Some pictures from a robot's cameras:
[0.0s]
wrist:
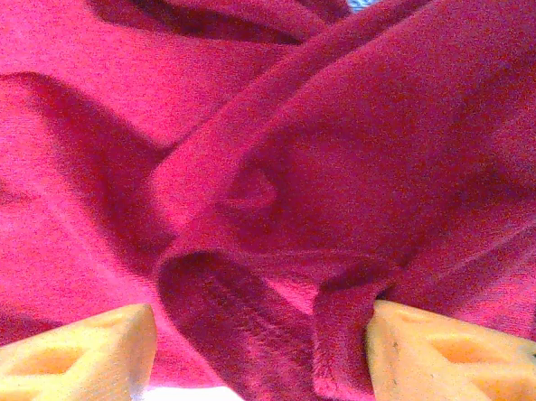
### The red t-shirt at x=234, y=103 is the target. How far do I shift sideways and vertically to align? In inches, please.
0.3 inches left / 1.7 inches up.

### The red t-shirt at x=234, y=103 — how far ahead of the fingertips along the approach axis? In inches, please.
2.4 inches.

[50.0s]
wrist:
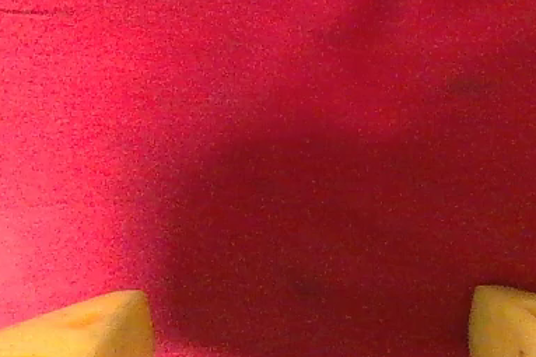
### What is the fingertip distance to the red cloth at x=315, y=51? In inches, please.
2.0 inches.

